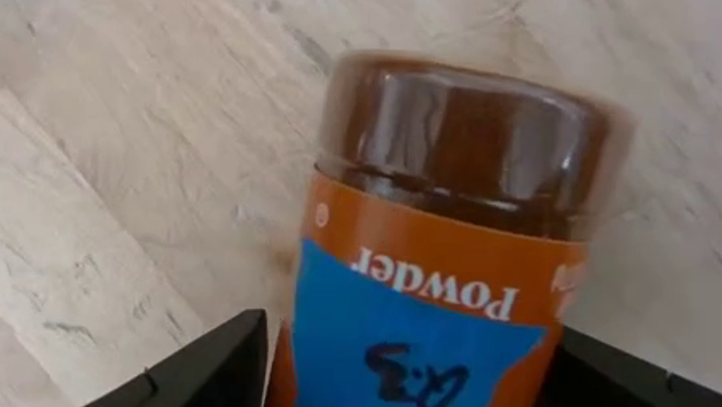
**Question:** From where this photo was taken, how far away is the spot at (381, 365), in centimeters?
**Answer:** 6.6 centimeters

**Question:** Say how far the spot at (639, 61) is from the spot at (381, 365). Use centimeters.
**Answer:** 6.8 centimeters

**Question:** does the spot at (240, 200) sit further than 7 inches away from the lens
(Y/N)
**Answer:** N

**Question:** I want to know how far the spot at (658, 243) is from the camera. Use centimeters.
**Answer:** 9.5 centimeters

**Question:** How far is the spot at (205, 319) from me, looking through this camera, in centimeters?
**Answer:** 11.2 centimeters

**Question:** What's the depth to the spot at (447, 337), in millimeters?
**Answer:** 65 millimeters

